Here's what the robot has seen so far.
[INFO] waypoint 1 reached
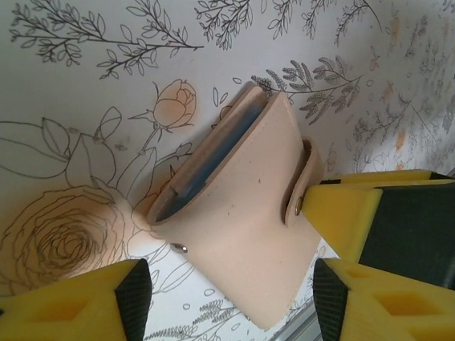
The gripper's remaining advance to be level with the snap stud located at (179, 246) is 2.1 centimetres.
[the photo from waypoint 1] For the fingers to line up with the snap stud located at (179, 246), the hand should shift 1.9 centimetres to the left.
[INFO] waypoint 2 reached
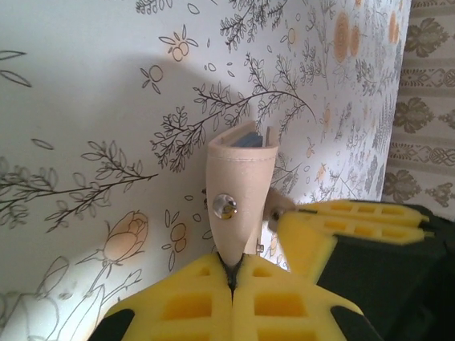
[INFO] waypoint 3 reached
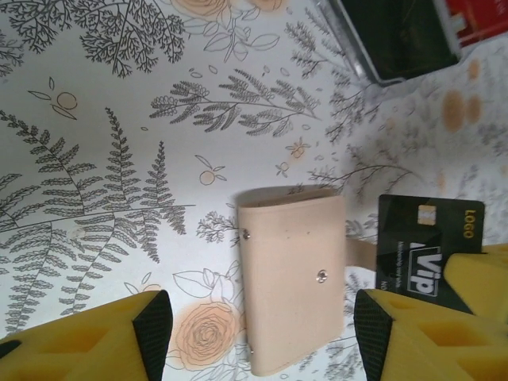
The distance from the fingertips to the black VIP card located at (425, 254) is 12.5 centimetres.
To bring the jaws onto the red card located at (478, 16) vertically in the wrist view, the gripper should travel 8.6 centimetres up.
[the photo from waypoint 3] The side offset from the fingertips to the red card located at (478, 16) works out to 13.0 centimetres to the right.
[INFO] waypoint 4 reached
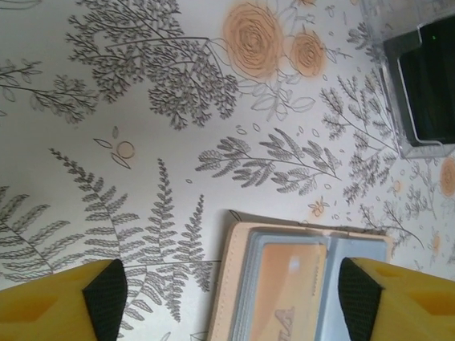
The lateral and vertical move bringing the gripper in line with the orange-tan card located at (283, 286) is 3.0 centimetres to the right and 6.8 centimetres down.
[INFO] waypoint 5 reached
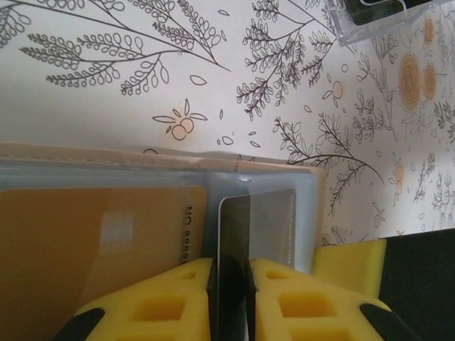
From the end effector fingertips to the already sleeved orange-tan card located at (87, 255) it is 4.2 centimetres.
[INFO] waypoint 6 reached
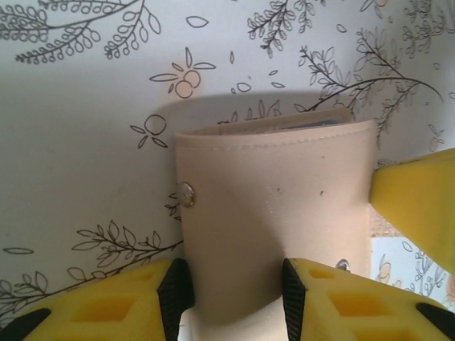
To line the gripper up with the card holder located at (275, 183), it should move 1.2 centimetres to the right and 2.8 centimetres up.
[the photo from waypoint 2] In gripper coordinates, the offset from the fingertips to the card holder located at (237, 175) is 0.1 centimetres to the right, 3.2 centimetres up and 0.3 centimetres forward.
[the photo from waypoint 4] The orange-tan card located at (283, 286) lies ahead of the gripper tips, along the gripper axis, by 5.5 centimetres.
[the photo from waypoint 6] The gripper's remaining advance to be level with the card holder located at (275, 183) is 0.6 centimetres.
